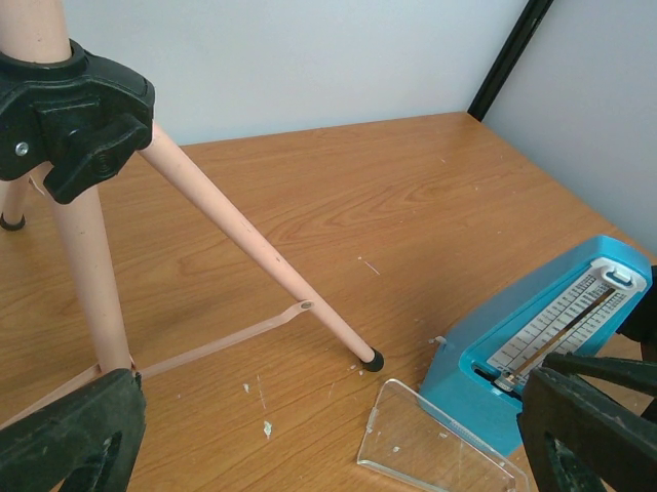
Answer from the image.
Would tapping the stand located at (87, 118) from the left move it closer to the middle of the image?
yes
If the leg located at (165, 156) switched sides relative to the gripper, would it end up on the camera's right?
yes
